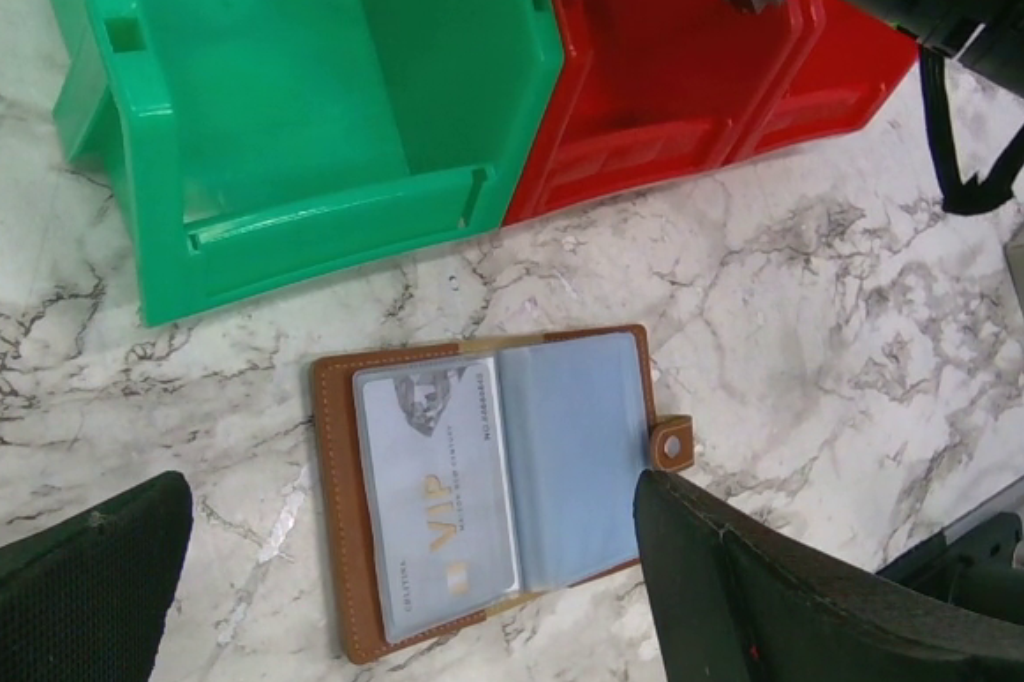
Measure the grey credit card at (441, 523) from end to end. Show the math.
True size ≈ 9.2 cm
Opposite edges: (423, 364), (452, 619)
Apparent size = √((452 − 423)² + (619 − 364)²) = 257 px
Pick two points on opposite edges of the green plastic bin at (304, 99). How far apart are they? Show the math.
True size ≈ 13.2 cm
Opposite edges: (62, 141), (531, 141)
Apparent size = 531 − 62 = 469 px
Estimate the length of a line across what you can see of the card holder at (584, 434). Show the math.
True size ≈ 10.1 cm
Opposite edges: (493, 339), (522, 602)
Apparent size = √((522 − 493)² + (602 − 339)²) = 265 px
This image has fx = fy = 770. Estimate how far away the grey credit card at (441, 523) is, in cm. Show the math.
Distance from the camera = focal length × true size / apparent size = 770 × 9.2 / 257 = 27.6 cm
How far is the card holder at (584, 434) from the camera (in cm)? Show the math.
Distance from the camera = focal length × true size / apparent size = 770 × 10.1 / 265 = 29.3 cm
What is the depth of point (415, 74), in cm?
25.1
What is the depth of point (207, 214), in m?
0.235
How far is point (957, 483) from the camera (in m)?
0.501
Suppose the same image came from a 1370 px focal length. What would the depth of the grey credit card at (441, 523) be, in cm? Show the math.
Distance from the camera = focal length × true size / apparent size = 1370 × 9.2 / 257 = 49.0 cm
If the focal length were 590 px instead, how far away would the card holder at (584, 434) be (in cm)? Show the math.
Distance from the camera = focal length × true size / apparent size = 590 × 10.1 / 265 = 22.5 cm
